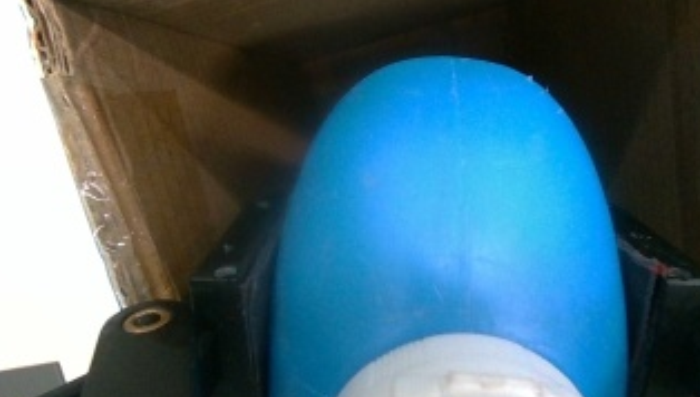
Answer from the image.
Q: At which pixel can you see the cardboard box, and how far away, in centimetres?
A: [130, 150], 7.8 cm
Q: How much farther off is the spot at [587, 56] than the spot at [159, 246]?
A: About 4.5 cm.
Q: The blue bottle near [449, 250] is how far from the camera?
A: About 6.8 cm from the camera.
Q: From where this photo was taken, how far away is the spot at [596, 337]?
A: It's about 7.0 cm away.
